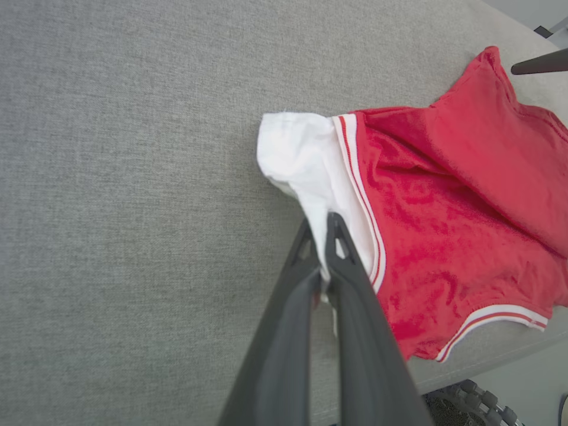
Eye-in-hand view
What depth would a depth sensor at the camera report for the spot at pixel (x=425, y=267)? The spot at pixel (x=425, y=267) sits about 7.9 inches away.
camera to the spot at pixel (x=203, y=181) distance pls Maybe 6.7 inches.
For this image, is the spot at pixel (x=192, y=366) less than 8 inches away from the camera? Return a boolean. True
What's the z-distance of the spot at pixel (x=354, y=352) from the camera? Somewhere near 2.4 inches.
Estimate how far from the lens the spot at pixel (x=460, y=29) is. About 12.4 inches from the camera.
